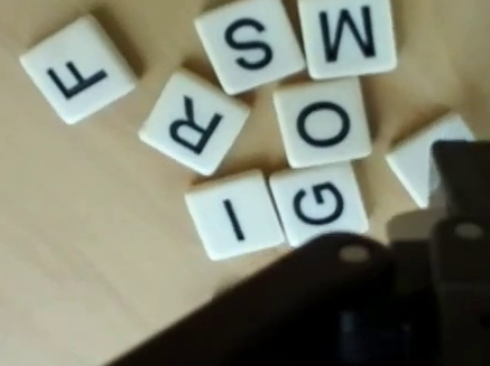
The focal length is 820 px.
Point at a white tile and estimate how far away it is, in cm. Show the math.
Location: (77, 68)
Edge pixels: (53, 34), (104, 106)
Size in the image = sqrt((104 - 53)^2 + (106 - 34)^2) = 88 px
Physical size ≈ 1.8 cm
Depth = focal length * physical size / size in the image = 820 * 1.8 / 88 = 16.8 cm
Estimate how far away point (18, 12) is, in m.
0.175
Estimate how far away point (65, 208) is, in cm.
19.1
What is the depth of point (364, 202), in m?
0.187
